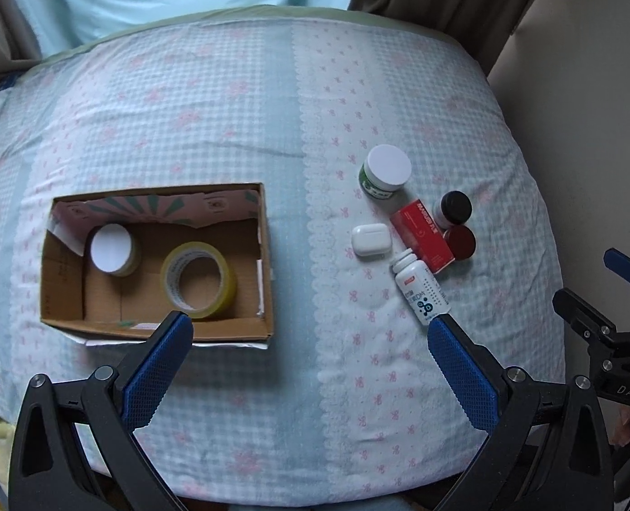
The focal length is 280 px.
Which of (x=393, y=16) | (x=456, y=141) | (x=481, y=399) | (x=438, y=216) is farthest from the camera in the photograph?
(x=393, y=16)

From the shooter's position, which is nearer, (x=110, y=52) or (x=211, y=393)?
(x=211, y=393)

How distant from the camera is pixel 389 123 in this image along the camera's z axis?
44.5 centimetres

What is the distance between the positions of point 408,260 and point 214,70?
493mm

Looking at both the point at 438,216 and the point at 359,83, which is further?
the point at 359,83

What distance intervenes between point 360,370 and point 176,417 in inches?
10.45

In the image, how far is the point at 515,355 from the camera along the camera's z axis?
0.372m

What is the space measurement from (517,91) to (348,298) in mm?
816

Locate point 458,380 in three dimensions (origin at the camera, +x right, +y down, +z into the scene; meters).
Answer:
(0.051, 0.045, 0.083)

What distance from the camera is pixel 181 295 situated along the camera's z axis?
34.9 cm

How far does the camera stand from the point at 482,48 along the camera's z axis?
57.5 centimetres

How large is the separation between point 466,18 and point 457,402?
3.265 ft

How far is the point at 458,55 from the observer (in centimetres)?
53.1

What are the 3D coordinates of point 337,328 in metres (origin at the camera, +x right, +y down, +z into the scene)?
(0.030, 0.098, 0.366)

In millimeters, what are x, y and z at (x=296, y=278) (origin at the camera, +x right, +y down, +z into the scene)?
(-25, 31, 379)

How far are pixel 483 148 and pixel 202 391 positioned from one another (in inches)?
25.52

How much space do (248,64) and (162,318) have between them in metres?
0.478

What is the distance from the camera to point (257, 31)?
0.467 metres

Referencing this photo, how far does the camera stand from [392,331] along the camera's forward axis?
37.1 cm

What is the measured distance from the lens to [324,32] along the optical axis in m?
0.483

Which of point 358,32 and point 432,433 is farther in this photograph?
point 358,32

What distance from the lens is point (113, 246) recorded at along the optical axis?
307 mm

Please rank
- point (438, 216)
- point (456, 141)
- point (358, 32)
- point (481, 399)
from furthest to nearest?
point (358, 32) > point (456, 141) > point (438, 216) > point (481, 399)
